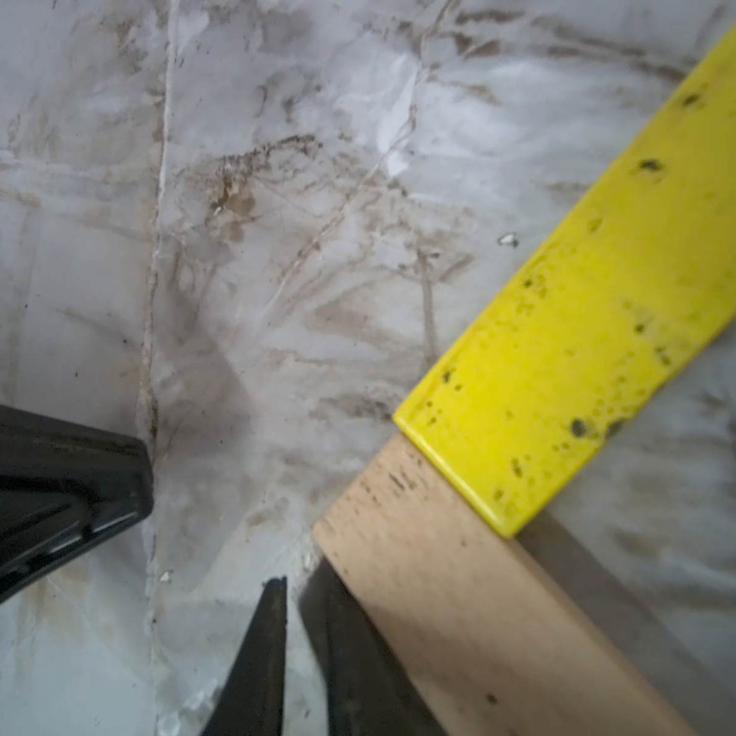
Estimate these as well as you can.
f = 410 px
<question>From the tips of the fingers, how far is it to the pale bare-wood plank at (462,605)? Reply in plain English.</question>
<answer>From the end effector fingertips to the pale bare-wood plank at (462,605) it is 1.4 inches.</answer>
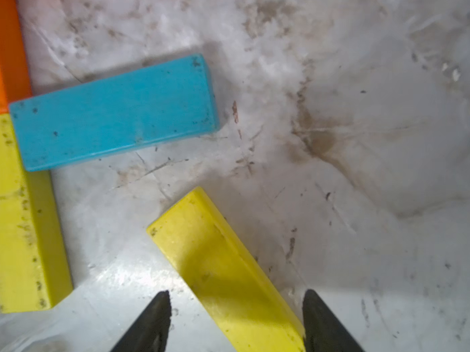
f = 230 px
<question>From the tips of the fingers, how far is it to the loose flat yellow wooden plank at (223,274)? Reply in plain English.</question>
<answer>From the end effector fingertips to the loose flat yellow wooden plank at (223,274) it is 0.5 inches.</answer>
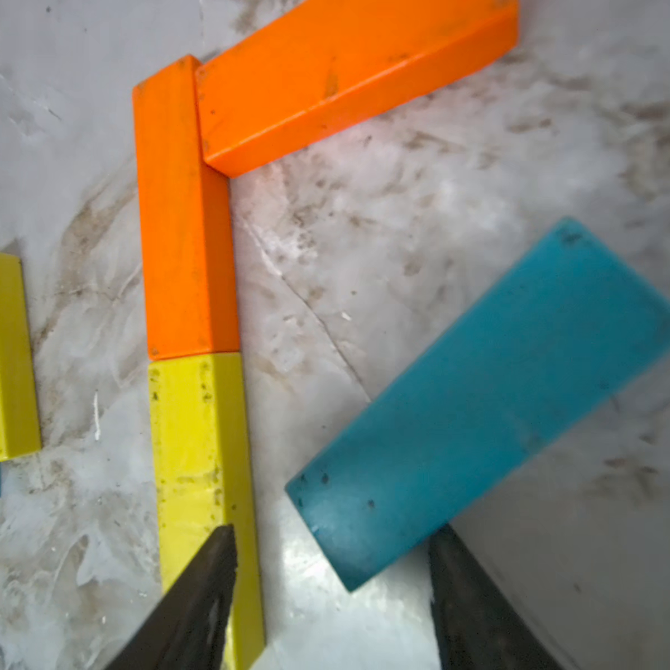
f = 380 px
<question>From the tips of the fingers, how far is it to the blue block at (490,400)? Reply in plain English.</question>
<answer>From the end effector fingertips to the blue block at (490,400) it is 2.0 inches.</answer>
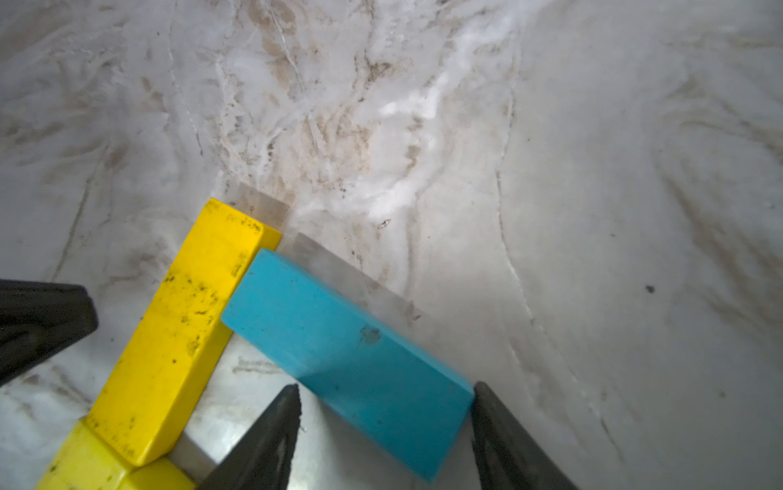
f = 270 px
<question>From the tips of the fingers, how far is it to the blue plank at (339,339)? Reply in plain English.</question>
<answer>From the end effector fingertips to the blue plank at (339,339) it is 1.0 inches.</answer>
